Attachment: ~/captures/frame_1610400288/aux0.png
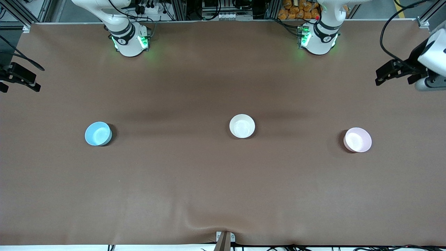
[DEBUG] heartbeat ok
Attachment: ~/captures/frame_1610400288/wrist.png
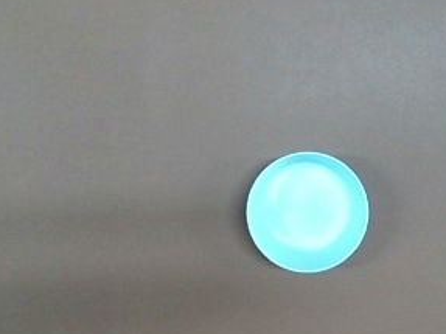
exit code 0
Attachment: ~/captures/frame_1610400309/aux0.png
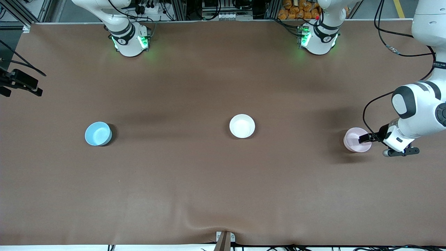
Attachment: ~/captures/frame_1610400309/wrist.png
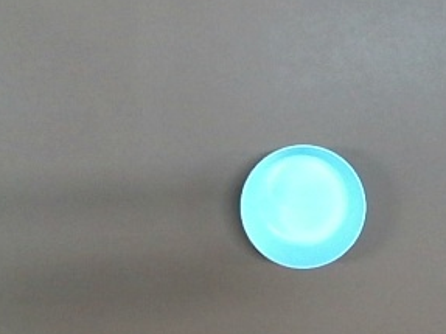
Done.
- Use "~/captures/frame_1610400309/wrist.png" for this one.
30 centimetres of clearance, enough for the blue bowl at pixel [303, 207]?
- Yes
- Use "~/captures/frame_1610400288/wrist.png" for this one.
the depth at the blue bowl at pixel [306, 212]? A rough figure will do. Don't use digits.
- Sixty-three centimetres
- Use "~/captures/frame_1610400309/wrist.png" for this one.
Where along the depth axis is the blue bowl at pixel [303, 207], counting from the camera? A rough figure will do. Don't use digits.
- Sixty-one centimetres
